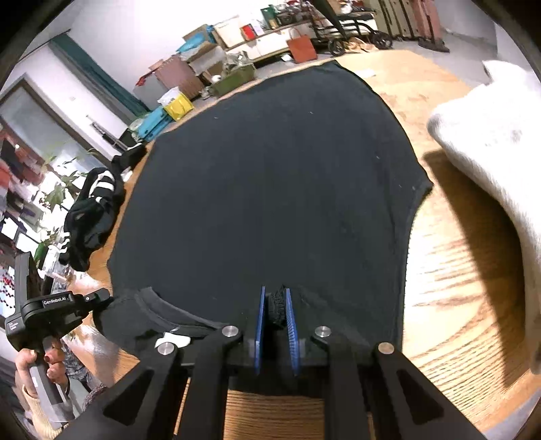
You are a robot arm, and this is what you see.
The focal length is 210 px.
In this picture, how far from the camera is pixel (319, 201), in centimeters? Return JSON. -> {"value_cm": 17.8}
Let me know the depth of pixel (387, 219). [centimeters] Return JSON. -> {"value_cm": 14.4}
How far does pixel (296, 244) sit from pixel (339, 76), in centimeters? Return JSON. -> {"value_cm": 32.3}
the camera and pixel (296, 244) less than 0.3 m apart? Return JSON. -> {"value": true}
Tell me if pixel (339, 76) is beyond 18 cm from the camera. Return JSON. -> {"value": true}
